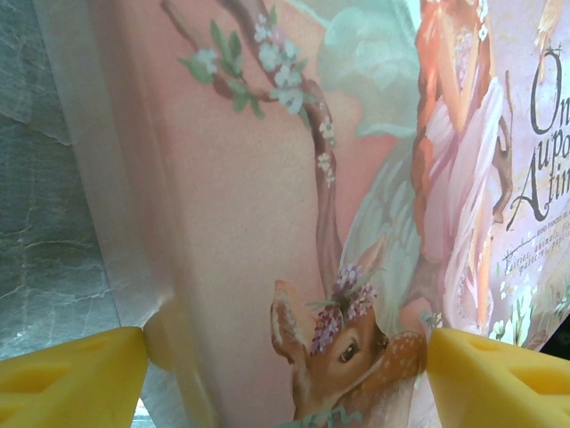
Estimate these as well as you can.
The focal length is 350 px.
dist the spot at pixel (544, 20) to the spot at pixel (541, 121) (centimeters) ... 3.1
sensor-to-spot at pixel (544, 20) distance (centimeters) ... 10.1
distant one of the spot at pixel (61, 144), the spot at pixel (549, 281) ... spot at pixel (549, 281)
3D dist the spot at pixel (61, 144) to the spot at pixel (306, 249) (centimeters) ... 8.8
